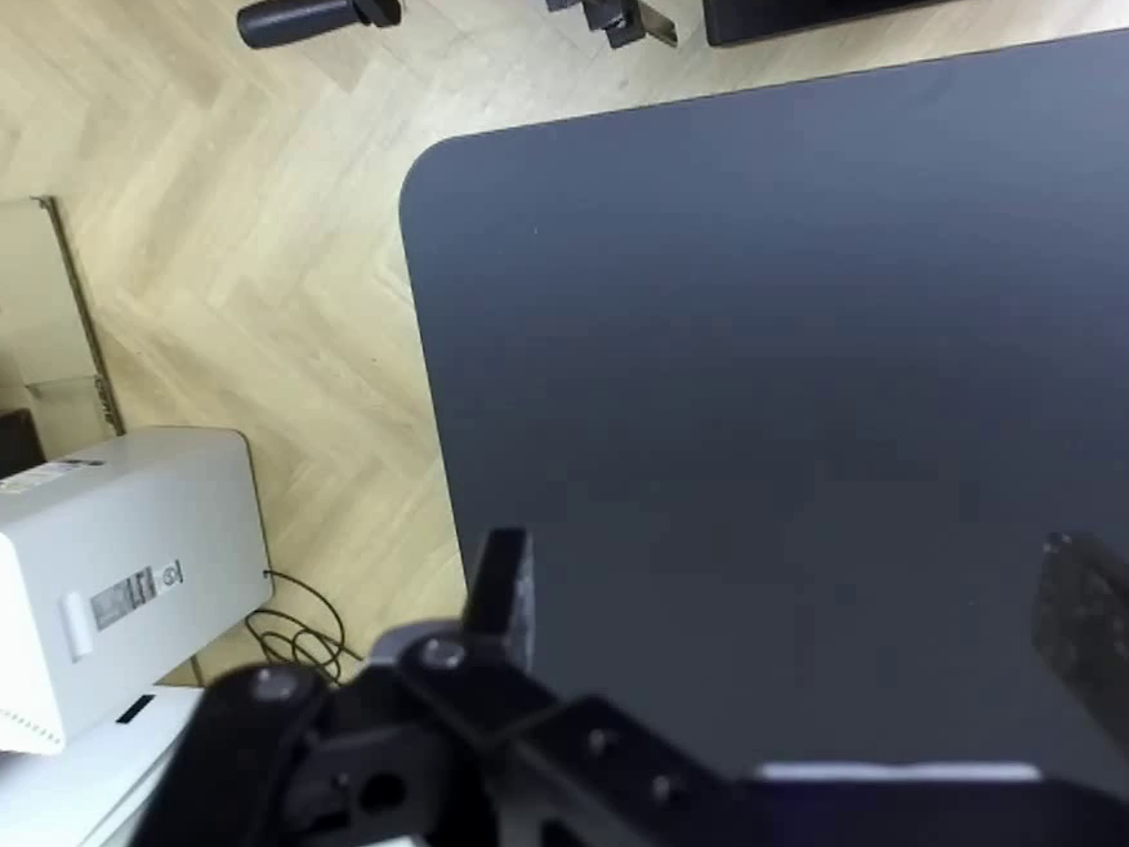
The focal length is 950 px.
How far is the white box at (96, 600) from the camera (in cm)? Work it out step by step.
Physical span ≈ 38.6 cm
Opposite edges: (46, 462), (133, 702)
Span in the image = sqrt((133 - 46)^2 + (702 - 462)^2) = 255 px
Depth = focal length * physical span / span in the image = 950 * 38.6 / 255 = 143.8 cm
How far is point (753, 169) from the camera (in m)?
0.61
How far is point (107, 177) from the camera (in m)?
1.58
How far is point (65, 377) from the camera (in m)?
1.69
